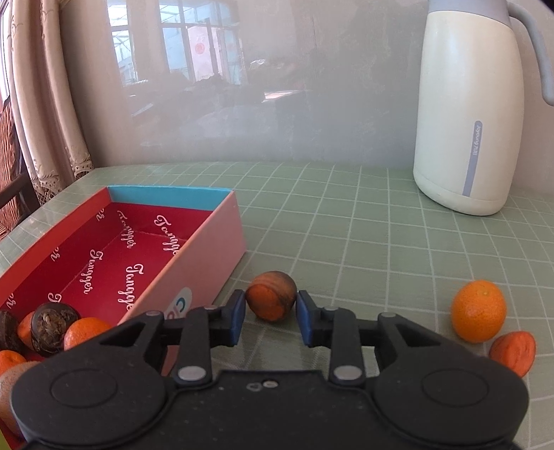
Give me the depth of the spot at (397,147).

~34.2 centimetres

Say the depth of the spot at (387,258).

~19.8 centimetres

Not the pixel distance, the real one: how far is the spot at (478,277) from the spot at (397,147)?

~23.5 centimetres

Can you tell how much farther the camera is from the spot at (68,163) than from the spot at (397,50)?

~26.4 centimetres

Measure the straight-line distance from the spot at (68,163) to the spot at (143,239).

~53.7 centimetres

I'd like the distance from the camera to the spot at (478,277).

~16.3 centimetres

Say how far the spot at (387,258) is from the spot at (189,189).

~17.0 centimetres

